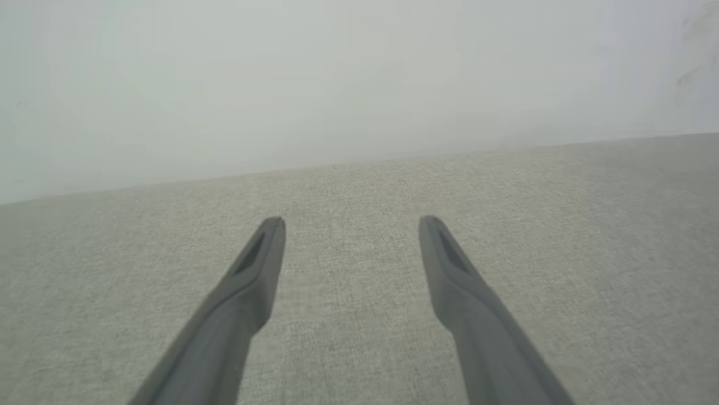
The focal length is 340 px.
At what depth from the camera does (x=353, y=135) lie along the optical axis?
530mm

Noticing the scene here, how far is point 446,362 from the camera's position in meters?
0.152

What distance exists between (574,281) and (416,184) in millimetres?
145

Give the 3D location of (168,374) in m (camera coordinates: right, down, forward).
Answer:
(-0.037, 0.033, 0.065)

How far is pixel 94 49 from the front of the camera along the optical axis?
16.40 inches

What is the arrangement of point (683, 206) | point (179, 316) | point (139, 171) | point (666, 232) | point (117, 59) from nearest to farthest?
point (179, 316) < point (666, 232) < point (683, 206) < point (117, 59) < point (139, 171)

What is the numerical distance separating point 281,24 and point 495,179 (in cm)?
33.3

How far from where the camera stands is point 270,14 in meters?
0.427

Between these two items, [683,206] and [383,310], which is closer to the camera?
[383,310]

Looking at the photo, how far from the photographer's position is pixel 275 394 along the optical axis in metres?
0.143

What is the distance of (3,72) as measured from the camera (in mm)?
412

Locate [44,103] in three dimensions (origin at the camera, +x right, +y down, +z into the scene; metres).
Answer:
(-0.419, -0.132, 0.440)

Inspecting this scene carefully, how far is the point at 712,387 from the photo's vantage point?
134 millimetres

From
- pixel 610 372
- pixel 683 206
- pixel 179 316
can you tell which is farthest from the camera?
pixel 683 206

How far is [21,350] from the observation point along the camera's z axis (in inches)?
6.46

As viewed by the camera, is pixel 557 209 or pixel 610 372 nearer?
pixel 610 372

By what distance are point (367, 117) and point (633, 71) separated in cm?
45.9

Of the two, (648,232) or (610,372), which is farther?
(648,232)

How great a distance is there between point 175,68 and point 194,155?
0.125 metres

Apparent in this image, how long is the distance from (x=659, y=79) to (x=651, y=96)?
0.100 ft

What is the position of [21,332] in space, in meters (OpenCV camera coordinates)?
(-0.179, 0.069, 0.173)

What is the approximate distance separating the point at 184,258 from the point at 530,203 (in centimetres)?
25.4

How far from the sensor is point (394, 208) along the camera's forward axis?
0.265 meters
